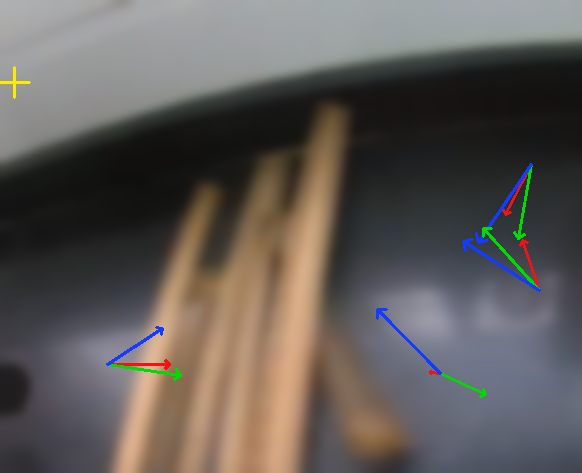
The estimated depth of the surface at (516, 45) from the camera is 28 cm.
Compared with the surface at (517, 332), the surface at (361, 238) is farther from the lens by 6 cm.
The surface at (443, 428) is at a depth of 19 cm.
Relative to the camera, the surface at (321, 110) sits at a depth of 30 cm.
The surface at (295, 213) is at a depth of 28 cm.
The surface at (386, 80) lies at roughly 29 cm from the camera.
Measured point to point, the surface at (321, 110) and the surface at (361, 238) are 8 cm apart.
